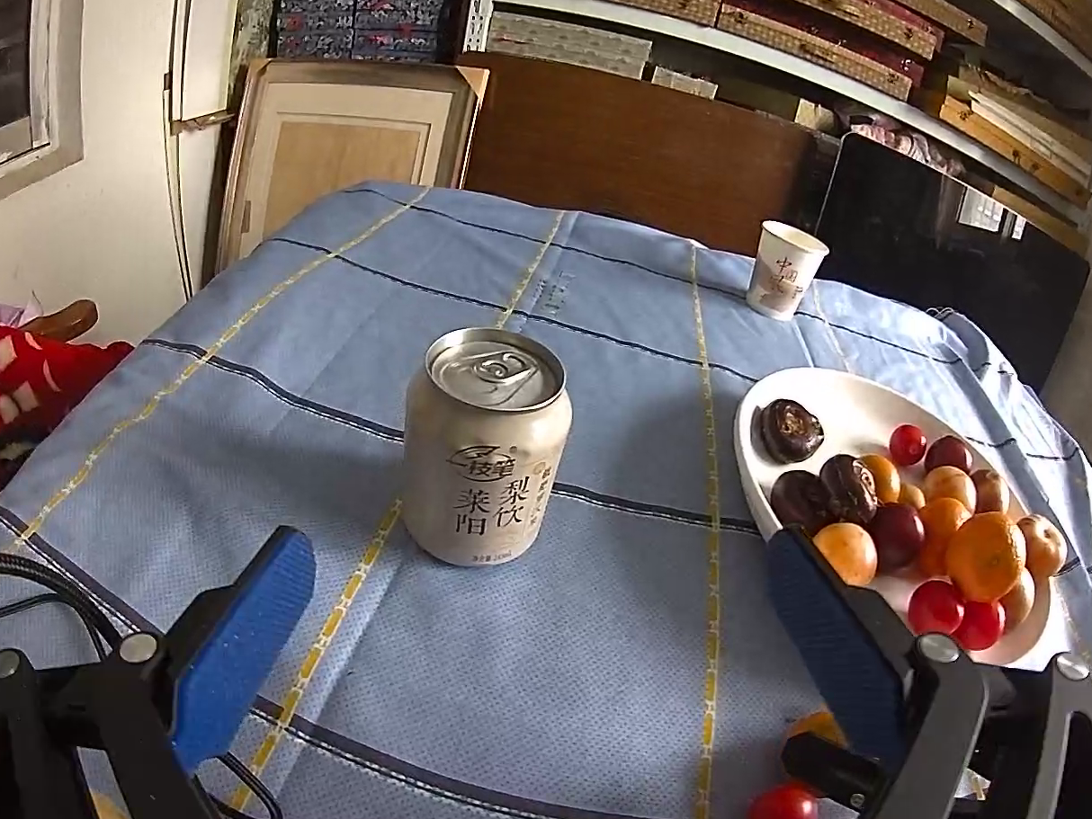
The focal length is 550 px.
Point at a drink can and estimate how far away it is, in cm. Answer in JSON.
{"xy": [488, 405], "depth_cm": 19.0}
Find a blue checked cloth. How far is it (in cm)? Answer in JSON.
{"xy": [438, 729], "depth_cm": 17.0}
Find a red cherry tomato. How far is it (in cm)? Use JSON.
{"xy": [938, 608], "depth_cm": 20.7}
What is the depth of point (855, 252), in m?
1.16
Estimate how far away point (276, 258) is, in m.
0.41
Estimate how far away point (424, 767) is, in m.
0.16
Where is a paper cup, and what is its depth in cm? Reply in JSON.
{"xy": [788, 258], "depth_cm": 48.2}
